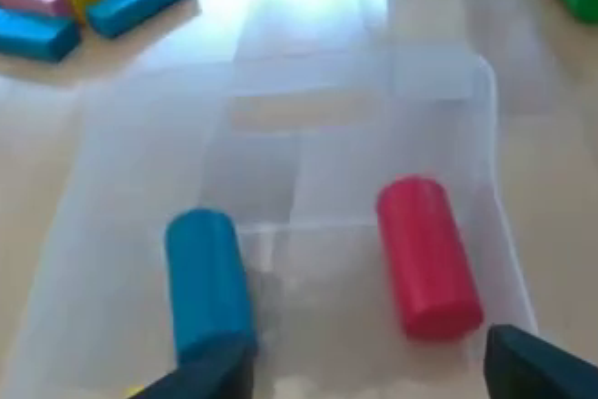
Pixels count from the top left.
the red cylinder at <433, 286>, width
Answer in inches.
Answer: 1.1 inches.
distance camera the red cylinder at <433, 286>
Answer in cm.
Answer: 20.4 centimeters.
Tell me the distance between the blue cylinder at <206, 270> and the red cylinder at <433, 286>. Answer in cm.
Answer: 8.2 centimeters.
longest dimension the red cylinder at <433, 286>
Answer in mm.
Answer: 66 millimeters.
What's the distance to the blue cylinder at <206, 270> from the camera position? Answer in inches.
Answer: 8.7 inches.
